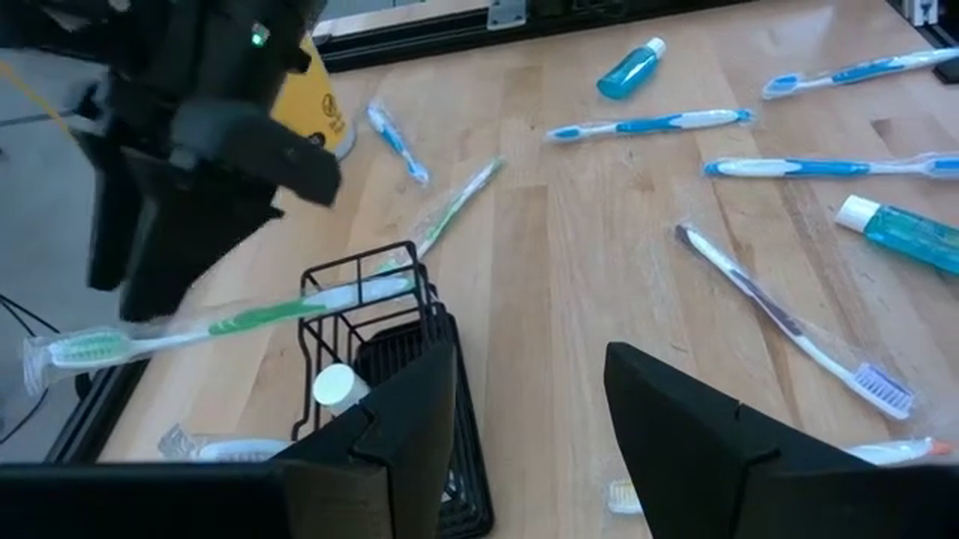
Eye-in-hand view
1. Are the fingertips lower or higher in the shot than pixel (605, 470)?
In the shot, the fingertips appear higher than pixel (605, 470).
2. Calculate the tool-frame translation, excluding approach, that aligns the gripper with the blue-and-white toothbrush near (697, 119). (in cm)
The gripper should go 19.0 cm to the right and 3.8 cm up.
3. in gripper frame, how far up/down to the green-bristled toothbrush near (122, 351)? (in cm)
In the gripper's own frame, the vertical correction needed to align with the green-bristled toothbrush near (122, 351) is 5.0 cm down.
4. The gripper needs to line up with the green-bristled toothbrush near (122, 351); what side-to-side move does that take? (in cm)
Close to 17.1 cm to the left.
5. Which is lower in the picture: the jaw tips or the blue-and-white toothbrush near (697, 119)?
The jaw tips are lower in the picture.
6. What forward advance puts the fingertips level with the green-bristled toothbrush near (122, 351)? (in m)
Approx. 0.092 m.
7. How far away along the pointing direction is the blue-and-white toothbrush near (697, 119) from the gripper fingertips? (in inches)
15.0 in from the fingertips.
